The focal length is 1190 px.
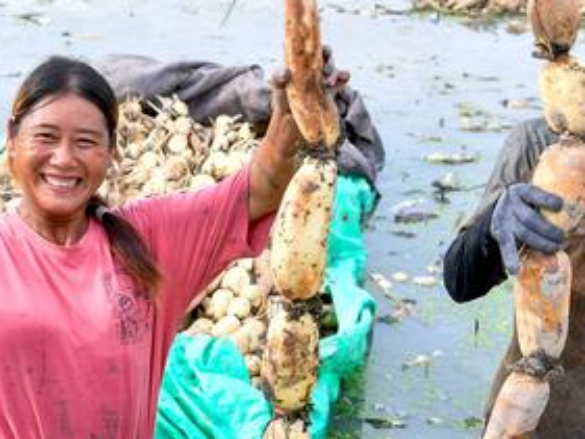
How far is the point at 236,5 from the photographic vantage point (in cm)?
1136

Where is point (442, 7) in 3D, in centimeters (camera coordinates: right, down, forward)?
(149, -211, 1190)

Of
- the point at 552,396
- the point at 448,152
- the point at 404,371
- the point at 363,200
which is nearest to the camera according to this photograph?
the point at 552,396

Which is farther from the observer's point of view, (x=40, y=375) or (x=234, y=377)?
(x=234, y=377)

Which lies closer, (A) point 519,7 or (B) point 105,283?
(B) point 105,283

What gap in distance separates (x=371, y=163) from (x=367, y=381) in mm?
2021

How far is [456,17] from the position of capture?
1164 centimetres

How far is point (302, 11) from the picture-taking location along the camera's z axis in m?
1.87

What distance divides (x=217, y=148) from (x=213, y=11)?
5555 millimetres

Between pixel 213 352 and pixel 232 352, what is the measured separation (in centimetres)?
7

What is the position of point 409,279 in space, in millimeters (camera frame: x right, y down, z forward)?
(534, 277, 5448)

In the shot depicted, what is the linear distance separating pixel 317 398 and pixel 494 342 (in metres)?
1.18

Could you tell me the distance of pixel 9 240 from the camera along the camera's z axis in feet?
6.86

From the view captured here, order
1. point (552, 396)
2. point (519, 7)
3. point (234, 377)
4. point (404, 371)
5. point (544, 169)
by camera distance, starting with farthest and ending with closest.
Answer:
point (519, 7), point (404, 371), point (234, 377), point (552, 396), point (544, 169)

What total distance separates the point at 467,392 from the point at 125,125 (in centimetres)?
229

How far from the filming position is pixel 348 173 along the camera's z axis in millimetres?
5805

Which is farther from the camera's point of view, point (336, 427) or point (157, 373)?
point (336, 427)

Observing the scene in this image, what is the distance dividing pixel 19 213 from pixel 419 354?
2.87 metres

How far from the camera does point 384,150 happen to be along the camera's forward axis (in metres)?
6.97

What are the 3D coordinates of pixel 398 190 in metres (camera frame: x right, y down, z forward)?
(0.59, -0.16, 6.66)

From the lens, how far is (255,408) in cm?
380

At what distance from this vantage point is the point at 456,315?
5134mm

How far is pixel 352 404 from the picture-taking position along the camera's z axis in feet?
14.3
